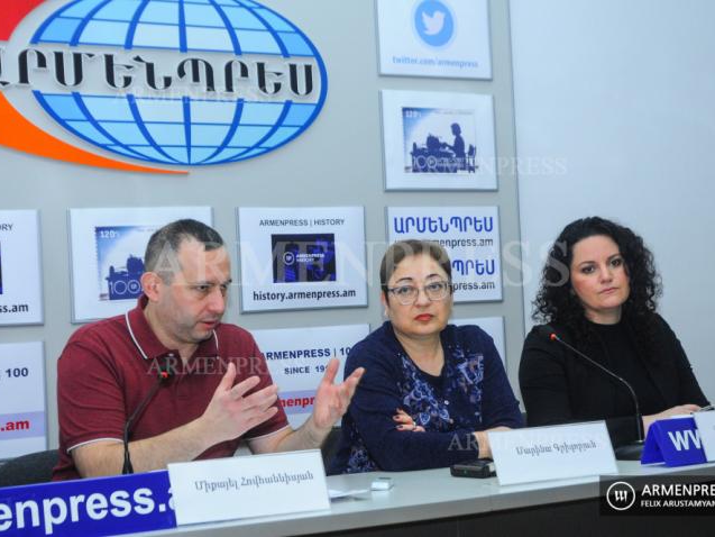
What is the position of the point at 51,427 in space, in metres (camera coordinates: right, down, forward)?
(-1.02, 0.53, 2.70)

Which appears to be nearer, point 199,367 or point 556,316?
point 199,367

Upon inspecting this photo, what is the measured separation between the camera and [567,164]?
11.1 feet

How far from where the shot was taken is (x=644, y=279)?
262cm

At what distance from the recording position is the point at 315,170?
304 cm

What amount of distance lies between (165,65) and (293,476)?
6.02ft

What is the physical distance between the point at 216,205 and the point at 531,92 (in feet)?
4.58

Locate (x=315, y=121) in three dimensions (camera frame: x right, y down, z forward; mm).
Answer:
(-156, -550, 3047)

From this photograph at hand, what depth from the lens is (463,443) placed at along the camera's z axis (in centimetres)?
201

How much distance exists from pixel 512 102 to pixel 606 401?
1406mm

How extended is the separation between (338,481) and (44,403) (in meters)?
1.32

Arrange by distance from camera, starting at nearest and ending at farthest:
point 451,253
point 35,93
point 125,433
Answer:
1. point 125,433
2. point 35,93
3. point 451,253

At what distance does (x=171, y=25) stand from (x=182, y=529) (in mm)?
2017

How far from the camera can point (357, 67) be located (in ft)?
10.2

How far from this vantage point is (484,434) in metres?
2.03

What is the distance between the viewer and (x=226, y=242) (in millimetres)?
2901

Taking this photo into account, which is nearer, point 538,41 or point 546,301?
point 546,301

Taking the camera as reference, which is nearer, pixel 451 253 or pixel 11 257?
pixel 11 257

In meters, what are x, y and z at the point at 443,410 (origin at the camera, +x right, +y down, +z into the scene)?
(0.23, 0.38, 2.19)

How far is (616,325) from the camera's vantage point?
2.59 metres

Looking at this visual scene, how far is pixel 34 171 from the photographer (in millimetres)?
2700

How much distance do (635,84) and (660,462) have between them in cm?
215

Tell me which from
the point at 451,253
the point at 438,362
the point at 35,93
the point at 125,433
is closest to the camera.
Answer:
the point at 125,433
